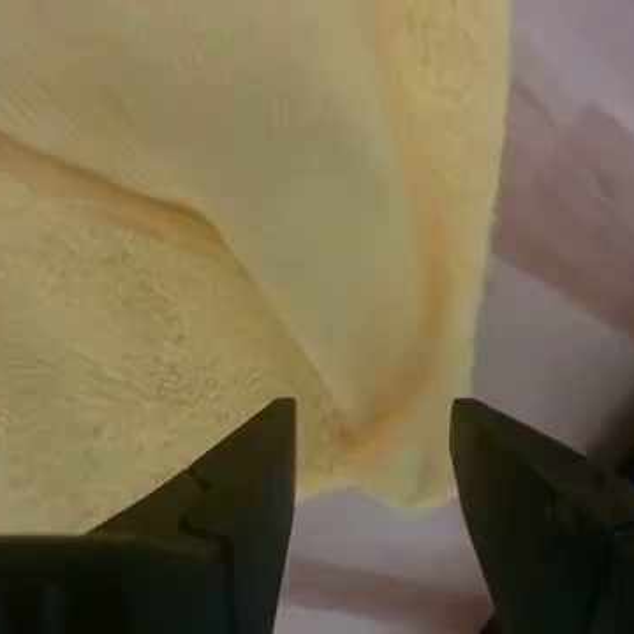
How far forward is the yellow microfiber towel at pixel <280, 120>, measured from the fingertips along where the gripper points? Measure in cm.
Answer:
Something like 2.5 centimetres.
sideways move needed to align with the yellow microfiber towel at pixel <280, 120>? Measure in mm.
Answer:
Probably 19 millimetres to the left.
